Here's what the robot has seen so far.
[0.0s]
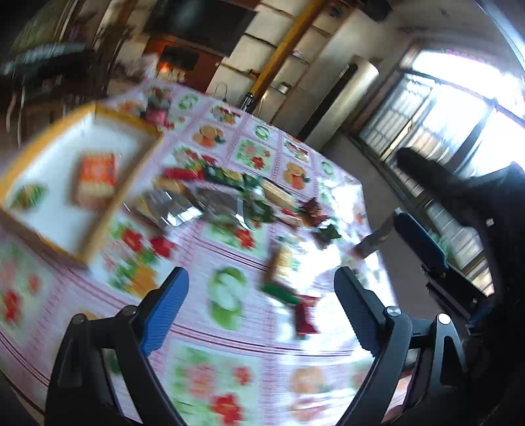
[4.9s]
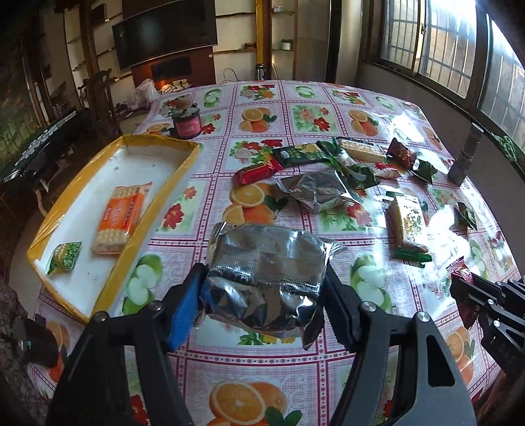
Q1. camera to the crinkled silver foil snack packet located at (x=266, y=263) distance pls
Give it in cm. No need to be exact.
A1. 10

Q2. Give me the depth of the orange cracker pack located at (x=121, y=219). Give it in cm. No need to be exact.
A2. 21

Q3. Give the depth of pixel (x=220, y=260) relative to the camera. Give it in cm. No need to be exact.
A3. 10

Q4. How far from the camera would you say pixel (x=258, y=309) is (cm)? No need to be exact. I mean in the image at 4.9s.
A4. 9

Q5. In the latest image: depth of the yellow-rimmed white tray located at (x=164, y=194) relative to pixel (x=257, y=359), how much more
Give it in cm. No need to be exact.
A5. 9

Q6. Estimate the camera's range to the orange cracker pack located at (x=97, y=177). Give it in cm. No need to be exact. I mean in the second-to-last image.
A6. 20

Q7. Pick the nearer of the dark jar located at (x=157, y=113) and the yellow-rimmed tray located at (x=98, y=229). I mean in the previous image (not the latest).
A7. yellow-rimmed tray

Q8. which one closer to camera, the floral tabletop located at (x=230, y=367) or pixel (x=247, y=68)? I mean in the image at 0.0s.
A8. floral tabletop located at (x=230, y=367)

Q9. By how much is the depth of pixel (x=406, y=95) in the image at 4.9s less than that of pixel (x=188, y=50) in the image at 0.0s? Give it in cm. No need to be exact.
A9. 61

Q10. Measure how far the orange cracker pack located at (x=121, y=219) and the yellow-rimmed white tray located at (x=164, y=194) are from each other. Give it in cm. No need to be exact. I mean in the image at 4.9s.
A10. 7

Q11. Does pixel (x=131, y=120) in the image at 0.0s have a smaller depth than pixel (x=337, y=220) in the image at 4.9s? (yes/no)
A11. no

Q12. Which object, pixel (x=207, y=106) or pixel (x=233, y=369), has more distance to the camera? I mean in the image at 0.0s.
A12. pixel (x=207, y=106)

